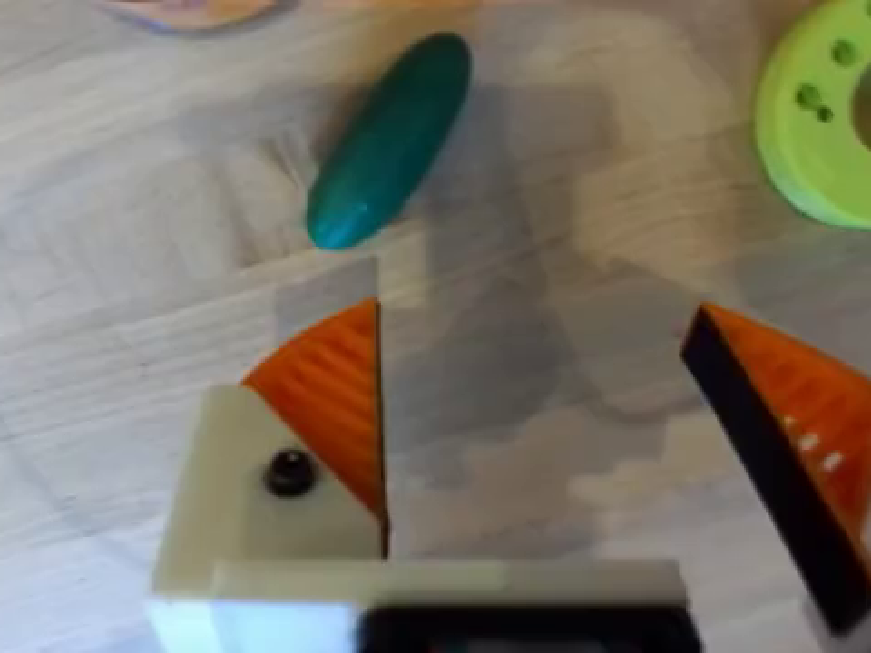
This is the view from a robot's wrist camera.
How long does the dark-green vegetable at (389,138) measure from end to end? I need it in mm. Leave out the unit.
96
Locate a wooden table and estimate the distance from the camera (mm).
(19,309), 271 mm
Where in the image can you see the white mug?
No white mug in this image.
